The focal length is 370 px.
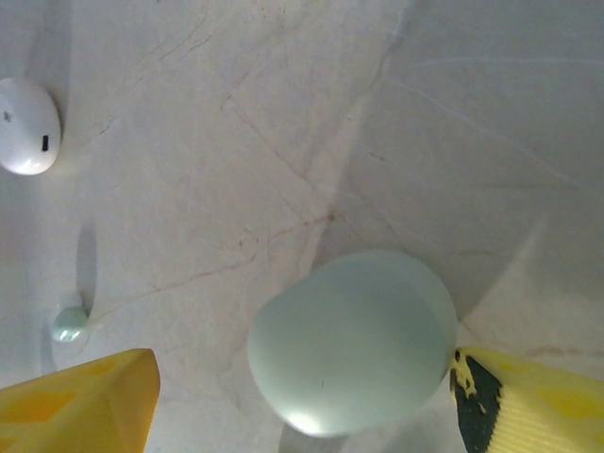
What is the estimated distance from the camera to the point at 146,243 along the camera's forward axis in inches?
6.67

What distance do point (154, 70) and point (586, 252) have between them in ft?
0.523

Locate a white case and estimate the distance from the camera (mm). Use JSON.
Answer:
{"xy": [28, 125], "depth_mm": 181}

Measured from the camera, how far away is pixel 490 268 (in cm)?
9.4

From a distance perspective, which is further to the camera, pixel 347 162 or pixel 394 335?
pixel 347 162

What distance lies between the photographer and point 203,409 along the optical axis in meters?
0.162

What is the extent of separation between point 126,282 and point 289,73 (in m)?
0.128

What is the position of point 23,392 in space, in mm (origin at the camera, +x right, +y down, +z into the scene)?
(-52, 31, 70)

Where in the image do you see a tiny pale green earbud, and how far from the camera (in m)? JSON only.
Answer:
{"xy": [71, 324], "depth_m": 0.199}

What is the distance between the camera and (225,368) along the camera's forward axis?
15.1cm

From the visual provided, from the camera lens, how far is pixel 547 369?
7.6 cm

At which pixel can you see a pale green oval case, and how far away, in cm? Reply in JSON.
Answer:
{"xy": [351, 340], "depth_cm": 8.8}

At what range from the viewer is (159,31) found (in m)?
0.148

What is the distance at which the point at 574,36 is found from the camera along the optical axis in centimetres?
8.0

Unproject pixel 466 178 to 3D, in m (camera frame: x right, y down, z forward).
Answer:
(0.043, -0.013, 0.095)

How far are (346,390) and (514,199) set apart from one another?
6.2cm

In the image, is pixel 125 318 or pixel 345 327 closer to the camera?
pixel 345 327

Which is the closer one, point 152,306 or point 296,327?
point 296,327

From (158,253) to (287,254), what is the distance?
70mm

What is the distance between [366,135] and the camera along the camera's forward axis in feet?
0.353
